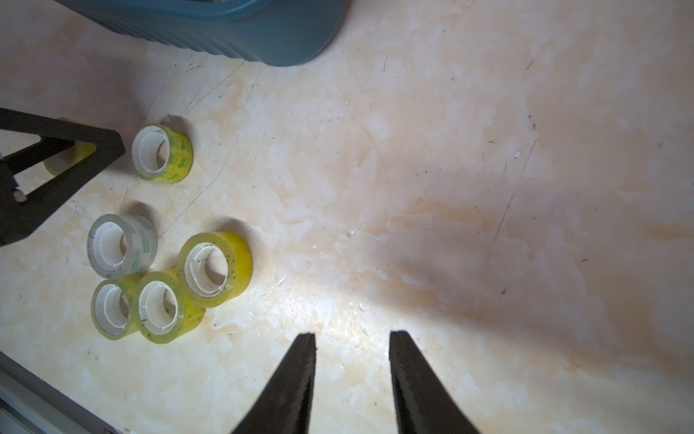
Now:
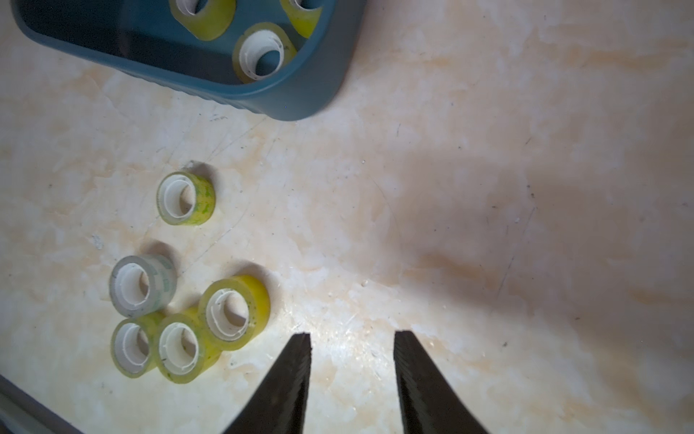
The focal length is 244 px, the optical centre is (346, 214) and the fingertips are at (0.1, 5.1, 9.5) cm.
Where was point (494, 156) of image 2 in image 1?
[491, 85]
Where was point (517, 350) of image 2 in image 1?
[517, 297]
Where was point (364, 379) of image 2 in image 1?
[352, 334]
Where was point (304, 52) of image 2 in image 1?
out of view
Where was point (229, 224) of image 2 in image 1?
[209, 179]
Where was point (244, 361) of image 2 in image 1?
[227, 321]
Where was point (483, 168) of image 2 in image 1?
[478, 99]
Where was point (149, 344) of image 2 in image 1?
[129, 305]
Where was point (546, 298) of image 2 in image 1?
[550, 240]
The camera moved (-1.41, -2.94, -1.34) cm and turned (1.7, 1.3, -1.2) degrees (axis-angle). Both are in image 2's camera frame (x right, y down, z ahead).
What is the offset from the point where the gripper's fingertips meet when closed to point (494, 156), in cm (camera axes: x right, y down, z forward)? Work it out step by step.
Same point in image 1: (491, 85)
Lens distortion: small
Corrected for the turn = (491, 85) rotated by (-1.7, -1.3, 1.2) degrees = (484, 99)
Shift in y = 99 - 156 = -57 px
Pixels from centre = 99 - 214 = -115 px
Depth = (focal length × move down - pixels from centre × move ahead) / shift = (244 × (-2.94) - (-115) × (-1.34)) / (-57) = (-717.36 - 154.1) / (-57) = -871.46 / (-57) = 15.3 cm
Right of the camera ≈ 9.3 cm
Down from the camera ≈ -3.4 cm
Offset = (right, down, depth) - fingertips = (9.3, -3.4, 15.3) - (0.1, 5.1, 9.5) = (9.2, -8.5, 5.8) cm
If I closed now, would that point be between the fingertips? no
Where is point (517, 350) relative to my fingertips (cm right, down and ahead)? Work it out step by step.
Same point in image 1: (517, 297)
Lens distortion: small, but non-square pixels can throw off triangulation
Depth ≈ 15.3 cm
Right of the camera ≈ 10.7 cm
Down from the camera ≈ 8.0 cm
Offset = (right, down, depth) - fingertips = (10.7, 8.0, 15.3) - (0.1, 5.1, 9.5) = (10.6, 2.9, 5.8) cm
If I closed now, would that point be between the fingertips? no
